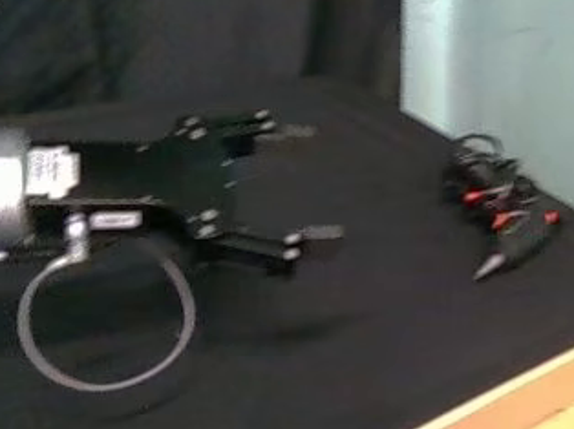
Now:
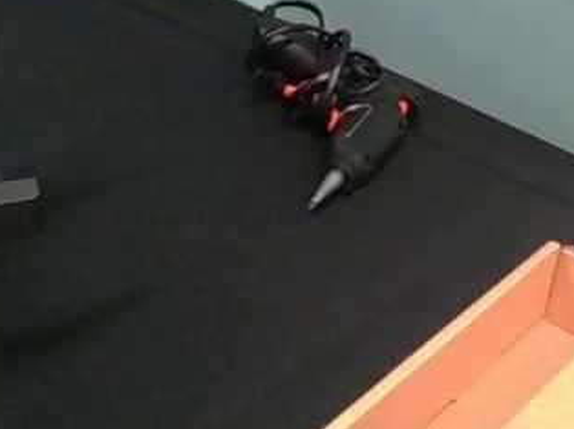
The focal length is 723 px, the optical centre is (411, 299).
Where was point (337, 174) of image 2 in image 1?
[498, 257]
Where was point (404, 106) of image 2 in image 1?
[551, 218]
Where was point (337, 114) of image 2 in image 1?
[501, 217]
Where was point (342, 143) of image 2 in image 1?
[504, 237]
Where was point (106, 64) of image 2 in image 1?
[340, 165]
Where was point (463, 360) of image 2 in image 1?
[570, 381]
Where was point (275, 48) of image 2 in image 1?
[463, 167]
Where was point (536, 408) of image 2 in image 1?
out of view
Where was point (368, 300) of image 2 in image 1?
[510, 342]
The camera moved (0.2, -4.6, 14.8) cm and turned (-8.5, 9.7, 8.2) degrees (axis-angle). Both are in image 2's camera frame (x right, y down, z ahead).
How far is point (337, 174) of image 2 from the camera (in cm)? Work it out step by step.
Match in image 1: (498, 257)
Lens distortion: small
Without the rotation = (498, 257) rotated by (8.5, -9.7, -8.2) degrees = (361, 145)
Parallax in y = 145 - 174 = -29 px
Pixels from centre = 145 - 299 = -154 px
Depth = (focal length * move down - pixels from centre * move ahead) / parallax = (723 * (-4.6) - (-154) * 14.8) / (-29) = (-3325.8 - (-2279.2)) / (-29) = -1046.6 / (-29) = 36.1 cm
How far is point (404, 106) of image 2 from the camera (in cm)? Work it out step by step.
Match in image 1: (551, 218)
Lens distortion: small
Without the rotation = (551, 218) rotated by (8.5, -9.7, -8.2) degrees = (409, 98)
Parallax in y = 98 - 106 = -8 px, too small to triangulate
Depth ~ 43.2 cm
